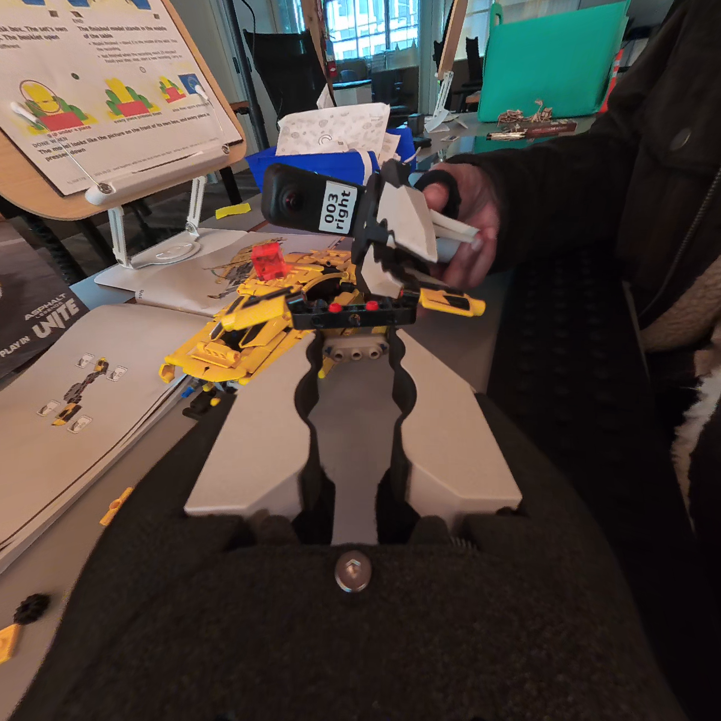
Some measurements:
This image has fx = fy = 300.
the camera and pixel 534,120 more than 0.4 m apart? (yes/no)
Yes.
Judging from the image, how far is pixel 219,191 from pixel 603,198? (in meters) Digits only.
3.872
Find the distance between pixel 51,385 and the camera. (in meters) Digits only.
0.303
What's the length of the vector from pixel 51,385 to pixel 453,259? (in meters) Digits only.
0.404
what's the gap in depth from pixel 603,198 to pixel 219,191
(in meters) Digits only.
3.000
